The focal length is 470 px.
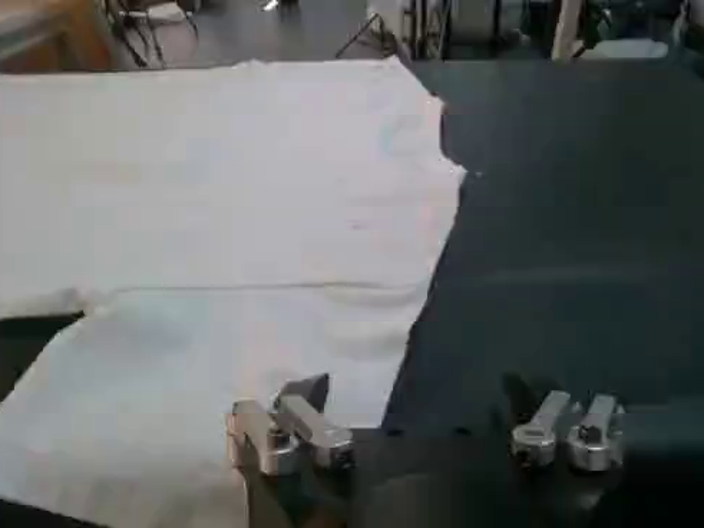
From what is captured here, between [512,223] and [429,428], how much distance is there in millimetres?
188

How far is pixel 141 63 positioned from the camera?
321.7cm

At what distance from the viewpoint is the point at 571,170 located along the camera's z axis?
404 millimetres

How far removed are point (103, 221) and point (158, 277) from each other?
10.0 cm

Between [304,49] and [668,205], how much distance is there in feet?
11.938

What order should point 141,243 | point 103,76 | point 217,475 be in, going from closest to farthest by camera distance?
1. point 217,475
2. point 141,243
3. point 103,76

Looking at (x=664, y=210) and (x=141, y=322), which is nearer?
(x=141, y=322)

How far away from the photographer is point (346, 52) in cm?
343.8

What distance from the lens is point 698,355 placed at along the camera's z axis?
23.9 centimetres

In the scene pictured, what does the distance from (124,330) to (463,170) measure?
29.3cm

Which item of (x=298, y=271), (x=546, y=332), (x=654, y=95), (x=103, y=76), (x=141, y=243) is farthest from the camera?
(x=103, y=76)

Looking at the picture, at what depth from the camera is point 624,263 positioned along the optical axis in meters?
0.302

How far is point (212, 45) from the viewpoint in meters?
3.821

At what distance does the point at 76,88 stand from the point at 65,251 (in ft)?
1.290

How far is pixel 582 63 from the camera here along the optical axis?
0.618 metres

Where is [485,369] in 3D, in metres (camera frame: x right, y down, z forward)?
(0.072, 0.057, 0.246)

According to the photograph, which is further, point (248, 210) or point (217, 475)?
point (248, 210)

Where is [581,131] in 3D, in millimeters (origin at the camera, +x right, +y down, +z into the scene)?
(238, -137, 463)

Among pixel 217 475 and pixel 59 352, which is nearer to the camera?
pixel 217 475

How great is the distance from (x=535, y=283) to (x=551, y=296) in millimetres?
14

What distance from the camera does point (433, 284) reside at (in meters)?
0.302

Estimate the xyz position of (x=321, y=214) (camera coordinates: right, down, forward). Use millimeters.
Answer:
(-22, -38, 369)

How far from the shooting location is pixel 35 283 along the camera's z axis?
331 mm
